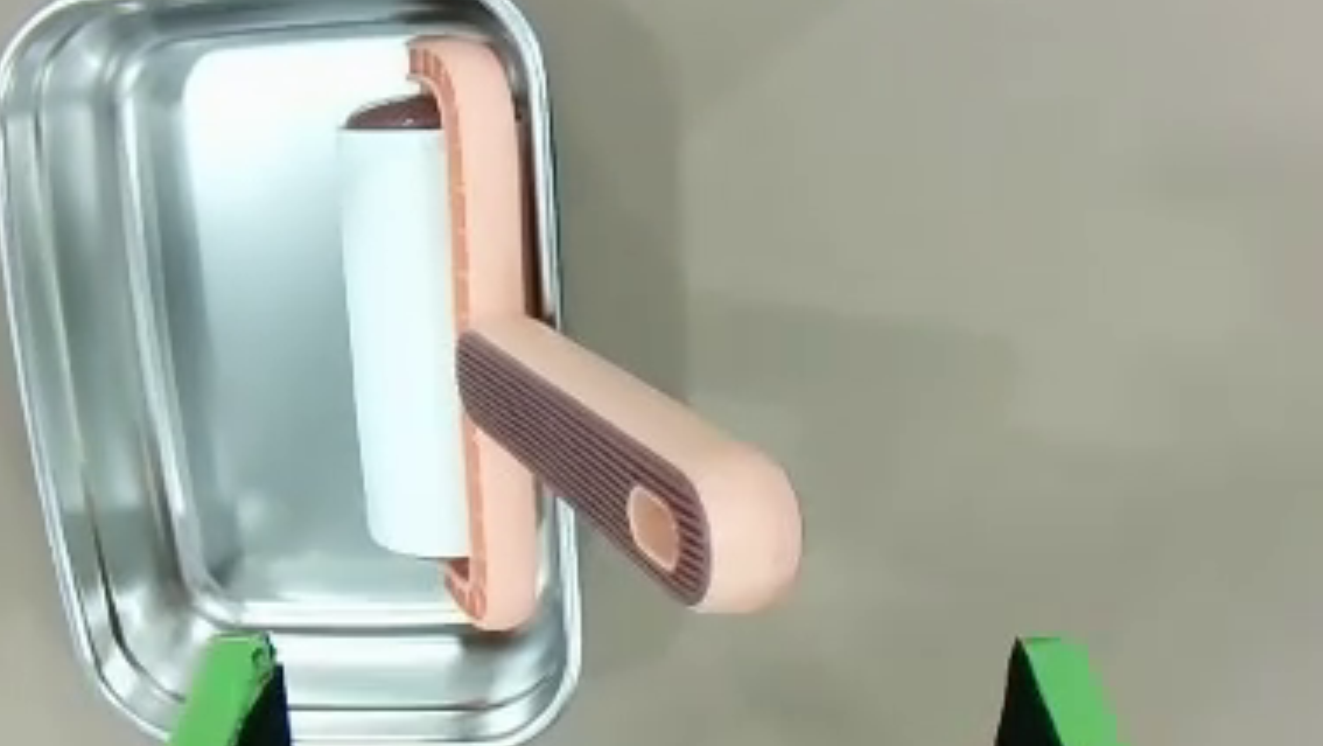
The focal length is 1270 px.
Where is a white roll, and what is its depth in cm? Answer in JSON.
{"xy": [393, 166], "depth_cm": 26.8}
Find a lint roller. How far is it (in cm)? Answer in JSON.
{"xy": [484, 408], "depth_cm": 24.9}
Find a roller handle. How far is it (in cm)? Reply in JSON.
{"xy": [687, 499], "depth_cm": 17.4}
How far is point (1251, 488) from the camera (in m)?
0.336
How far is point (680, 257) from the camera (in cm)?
31.9
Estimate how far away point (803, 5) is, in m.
0.303
